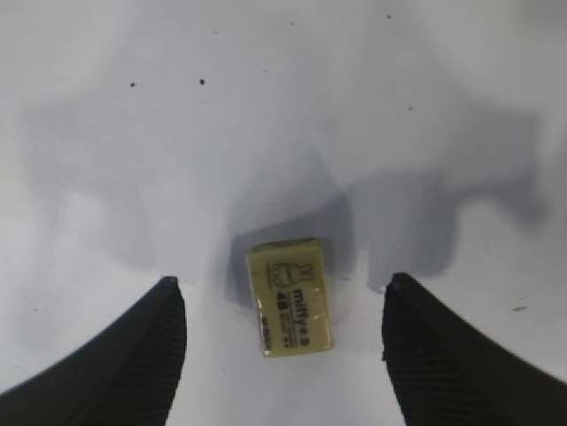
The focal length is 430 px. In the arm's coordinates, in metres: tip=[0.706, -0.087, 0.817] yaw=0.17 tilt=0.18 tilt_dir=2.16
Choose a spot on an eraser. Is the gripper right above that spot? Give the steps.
Eraser: pixel (291, 295)
Spot straight below the gripper: (281, 285)
Error right in the picture ≈ 0.003 m
Error up in the picture ≈ -0.002 m
Picture right, in the arm's axes = (cos(yaw), sin(yaw)) = (cos(0.17), sin(0.17)) = (0.986, 0.169)
Picture up, in the arm's axes = (-sin(yaw), cos(yaw)) = (-0.169, 0.986)
Move = error right × picture right + error up × picture up = 0.003 × (0.986, 0.169) + (-0.002) × (-0.169, 0.986) = (0.003, -0.001) m
New position = tip + move = (0.706, -0.087) + (0.003, -0.001) = (0.709, -0.088) m
Distance to move = √(0.003² + (-0.001)²) = 0.003 m
Lined up (within 0.02 m)? 0.003 < 0.02, so yes
